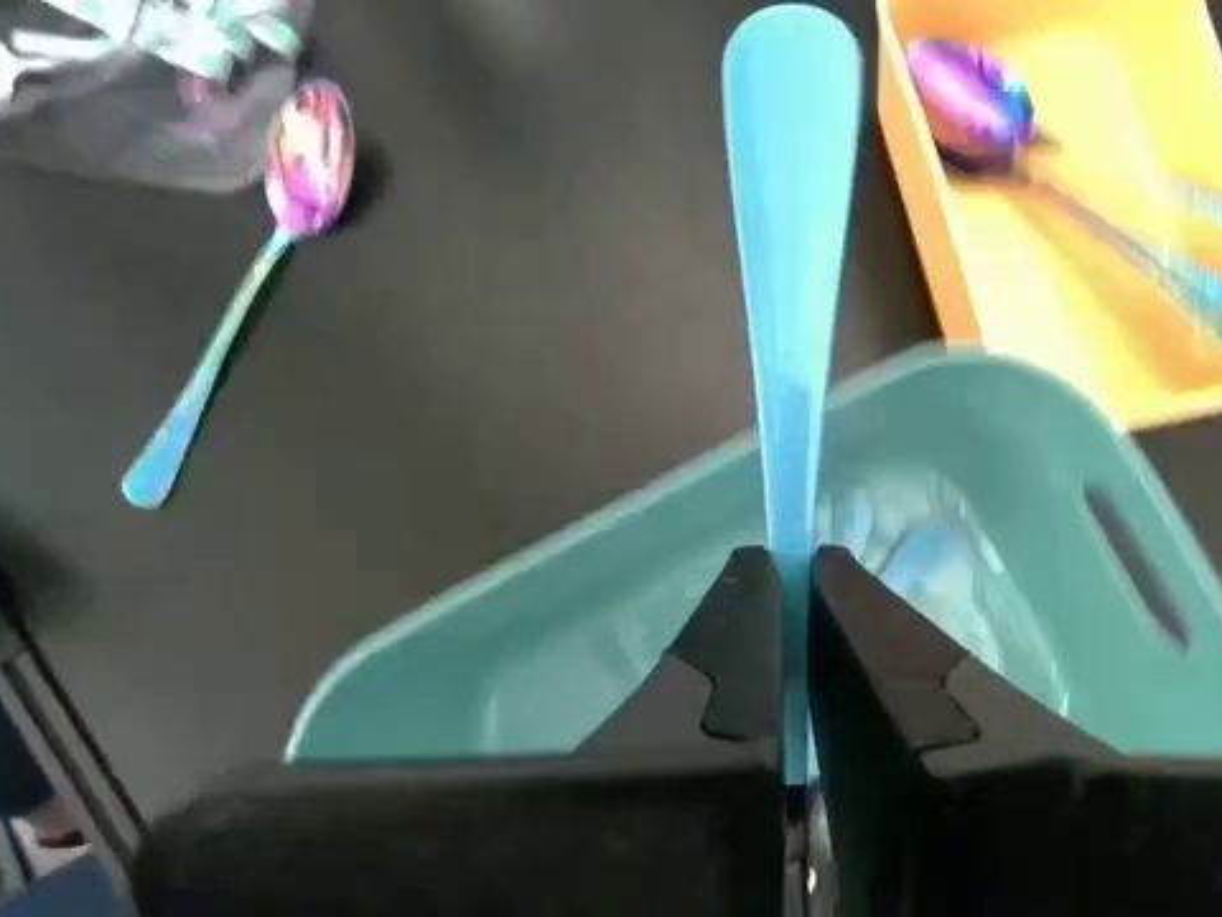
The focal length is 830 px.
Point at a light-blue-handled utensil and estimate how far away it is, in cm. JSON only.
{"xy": [805, 156], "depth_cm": 11.6}
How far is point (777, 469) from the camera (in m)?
0.11
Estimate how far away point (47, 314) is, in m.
0.39
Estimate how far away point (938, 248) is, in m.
0.34
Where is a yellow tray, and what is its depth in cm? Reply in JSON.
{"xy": [1042, 296], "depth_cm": 38.4}
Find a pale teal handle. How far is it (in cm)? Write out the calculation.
Position in the image: (154, 472)
Edge pixels: (136, 505), (271, 237)
Size in pixels = √((271 - 136)² + (505 - 237)²) = 300 px
Real size ≈ 14.0 cm
Distance = focal length · real size / size in pixels = 830 · 14.0 / 300 = 38.7 cm
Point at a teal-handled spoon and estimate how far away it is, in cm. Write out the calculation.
Position in the image: (311, 141)
Edge pixels: (168, 497), (340, 91)
Size in pixels = √((340 - 168)² + (497 - 91)²) = 441 px
Real size ≈ 20.4 cm
Distance = focal length · real size / size in pixels = 830 · 20.4 / 441 = 38.4 cm
